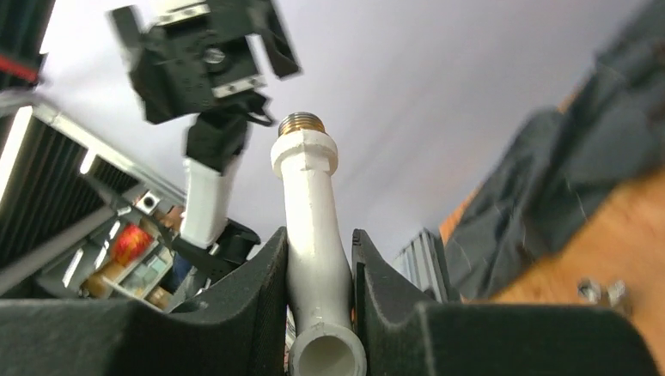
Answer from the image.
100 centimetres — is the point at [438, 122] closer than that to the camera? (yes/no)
Yes.
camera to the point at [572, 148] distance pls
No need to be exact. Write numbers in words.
Fifty-two centimetres.
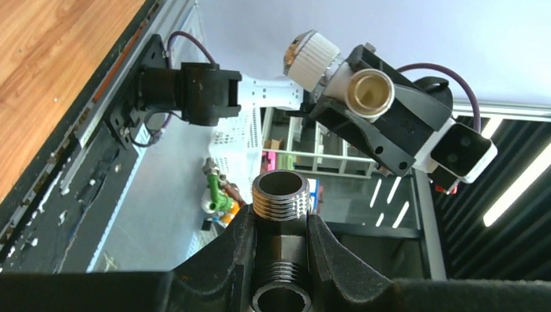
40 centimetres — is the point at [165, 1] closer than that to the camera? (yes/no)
No.
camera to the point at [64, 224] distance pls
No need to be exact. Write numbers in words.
Thirty-eight centimetres.
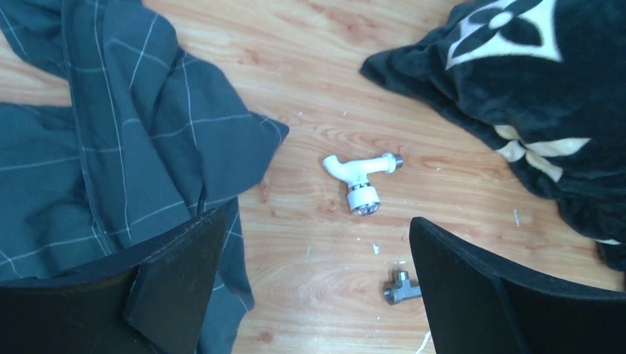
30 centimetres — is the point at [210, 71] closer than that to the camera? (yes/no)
No.
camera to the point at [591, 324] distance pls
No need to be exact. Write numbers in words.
Five centimetres.
